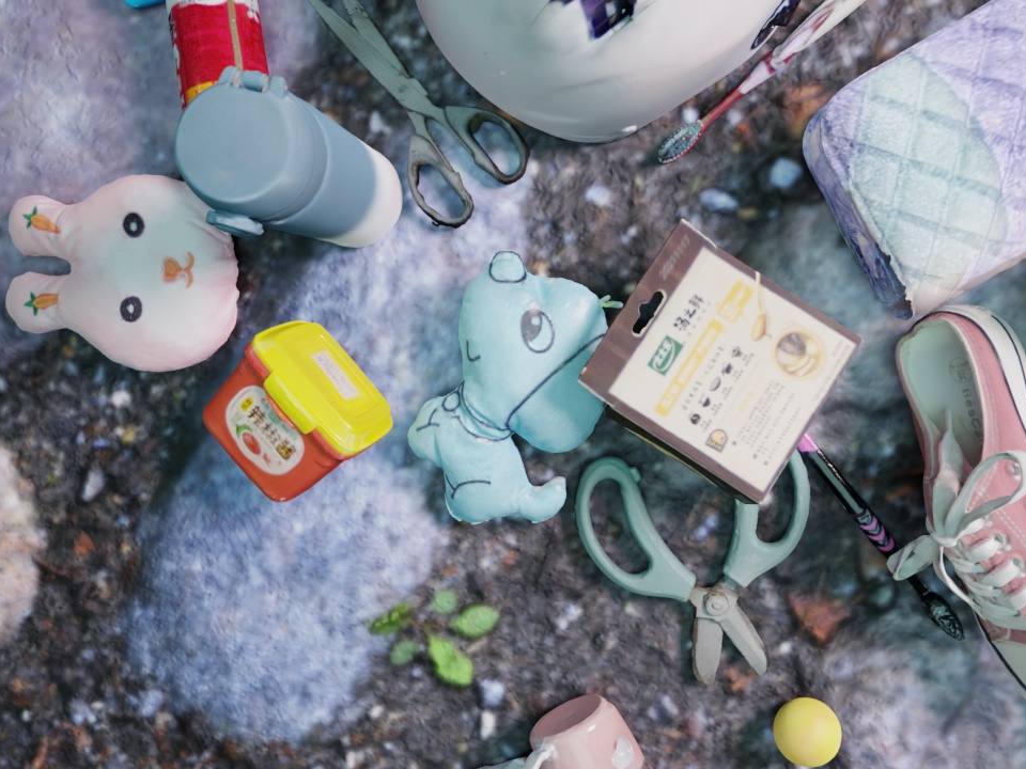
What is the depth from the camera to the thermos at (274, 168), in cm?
50.9
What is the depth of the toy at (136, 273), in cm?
61.3
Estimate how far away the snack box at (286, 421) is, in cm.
59.9
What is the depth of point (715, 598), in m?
0.600
